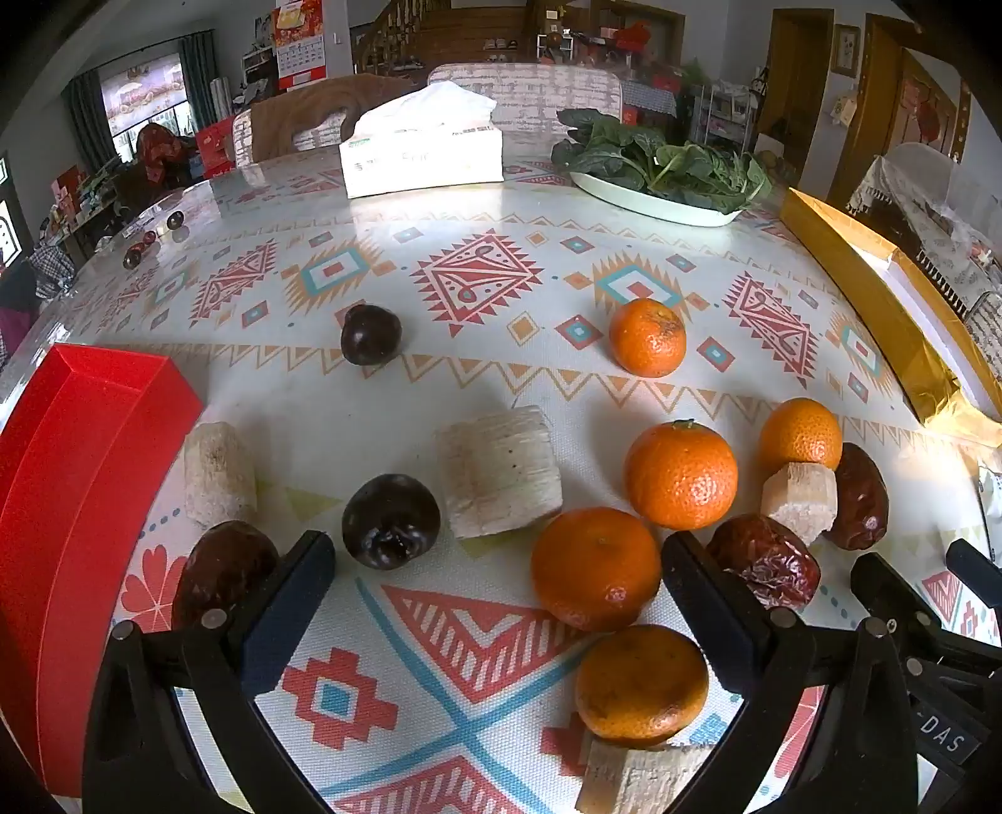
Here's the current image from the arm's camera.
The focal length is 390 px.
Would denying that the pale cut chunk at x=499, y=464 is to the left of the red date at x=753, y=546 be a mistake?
yes
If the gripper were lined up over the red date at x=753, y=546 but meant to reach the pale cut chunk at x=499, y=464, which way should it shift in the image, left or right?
left
